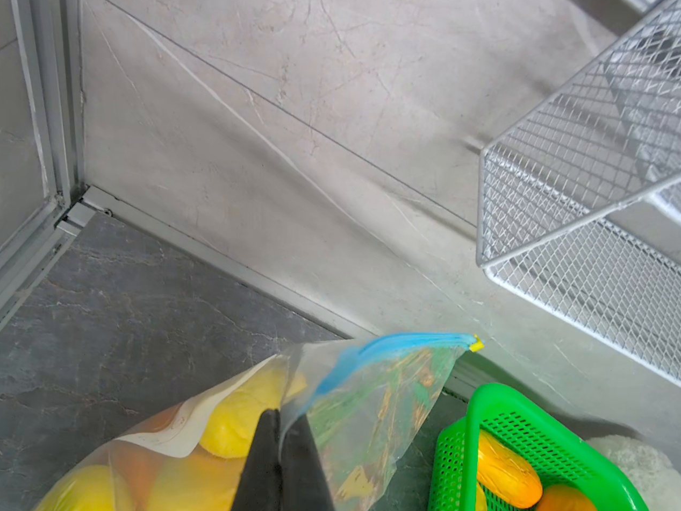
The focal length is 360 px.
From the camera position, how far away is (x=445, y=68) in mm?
262

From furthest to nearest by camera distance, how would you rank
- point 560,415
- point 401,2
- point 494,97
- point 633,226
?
point 560,415 → point 633,226 → point 494,97 → point 401,2

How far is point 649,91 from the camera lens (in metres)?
0.197

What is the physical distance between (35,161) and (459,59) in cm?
41.0

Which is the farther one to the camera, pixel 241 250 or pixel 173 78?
pixel 241 250

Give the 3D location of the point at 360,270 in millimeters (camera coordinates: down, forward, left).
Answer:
(15, 452, -21)

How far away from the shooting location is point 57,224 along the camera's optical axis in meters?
0.364

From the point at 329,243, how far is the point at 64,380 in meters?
0.297

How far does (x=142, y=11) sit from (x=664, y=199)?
0.334 m

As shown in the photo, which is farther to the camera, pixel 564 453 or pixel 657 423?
pixel 657 423

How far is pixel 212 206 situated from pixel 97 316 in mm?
164

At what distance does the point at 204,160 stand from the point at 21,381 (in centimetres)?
25.7

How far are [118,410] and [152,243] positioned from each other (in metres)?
0.175

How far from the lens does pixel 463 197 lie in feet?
1.139

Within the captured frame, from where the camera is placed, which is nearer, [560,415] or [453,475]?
[453,475]

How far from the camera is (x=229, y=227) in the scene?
1.396 feet

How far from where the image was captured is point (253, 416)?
200 mm

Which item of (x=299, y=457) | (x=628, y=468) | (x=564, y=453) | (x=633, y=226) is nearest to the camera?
(x=299, y=457)

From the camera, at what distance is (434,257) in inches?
16.30

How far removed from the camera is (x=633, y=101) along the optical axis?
0.644 ft

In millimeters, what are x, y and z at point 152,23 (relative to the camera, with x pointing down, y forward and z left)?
(-174, 256, 150)

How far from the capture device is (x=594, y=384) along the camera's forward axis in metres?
0.546

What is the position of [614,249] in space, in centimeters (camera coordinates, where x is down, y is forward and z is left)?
(-0.6, 31.7, -20.5)
